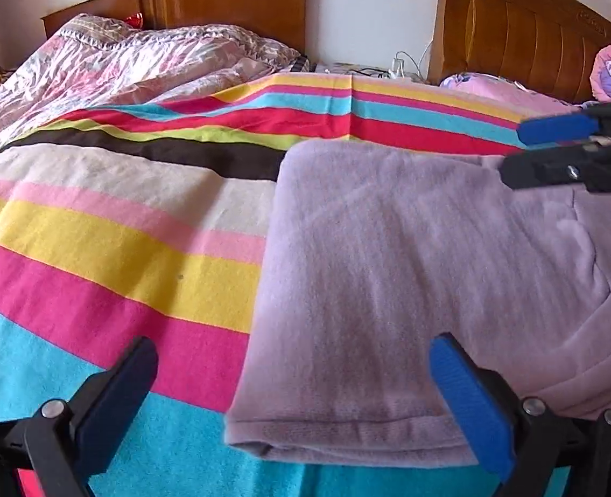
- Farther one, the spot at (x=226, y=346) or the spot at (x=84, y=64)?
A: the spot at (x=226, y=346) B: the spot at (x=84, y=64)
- B
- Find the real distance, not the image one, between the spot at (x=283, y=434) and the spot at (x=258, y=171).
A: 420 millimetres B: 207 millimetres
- B
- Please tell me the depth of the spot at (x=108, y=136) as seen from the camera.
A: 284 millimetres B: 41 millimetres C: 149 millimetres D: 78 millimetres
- A
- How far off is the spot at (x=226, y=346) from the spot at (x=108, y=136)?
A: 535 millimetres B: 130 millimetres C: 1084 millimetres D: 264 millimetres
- D
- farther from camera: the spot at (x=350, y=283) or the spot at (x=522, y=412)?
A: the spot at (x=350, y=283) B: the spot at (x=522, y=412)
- A
